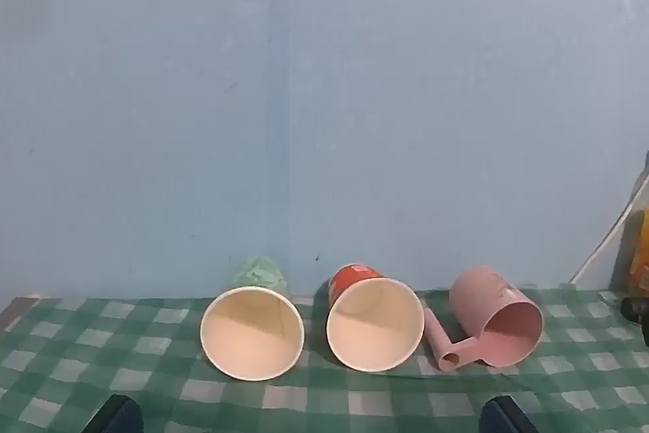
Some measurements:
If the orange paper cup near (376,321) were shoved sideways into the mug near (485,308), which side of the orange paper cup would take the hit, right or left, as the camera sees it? Right
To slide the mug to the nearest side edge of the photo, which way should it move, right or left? Right
